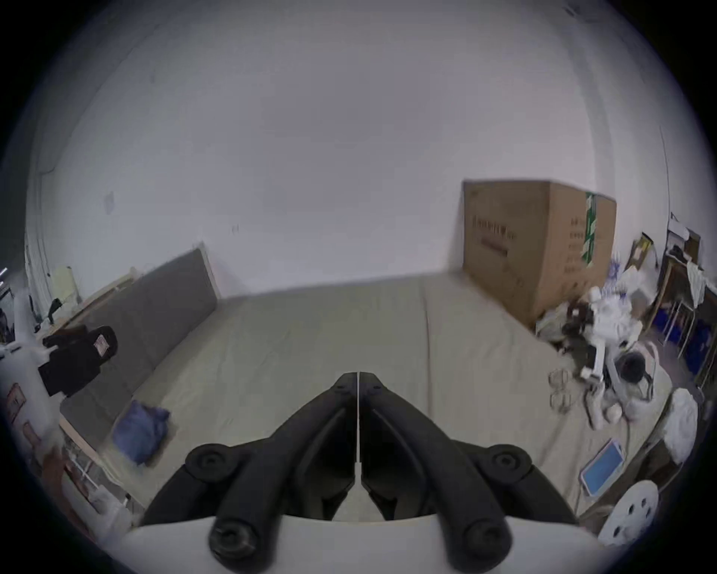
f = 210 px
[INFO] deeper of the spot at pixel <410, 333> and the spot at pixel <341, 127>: the spot at pixel <341, 127>
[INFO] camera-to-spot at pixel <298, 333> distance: 788 millimetres
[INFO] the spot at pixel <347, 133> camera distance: 858 millimetres
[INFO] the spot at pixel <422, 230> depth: 1055 millimetres
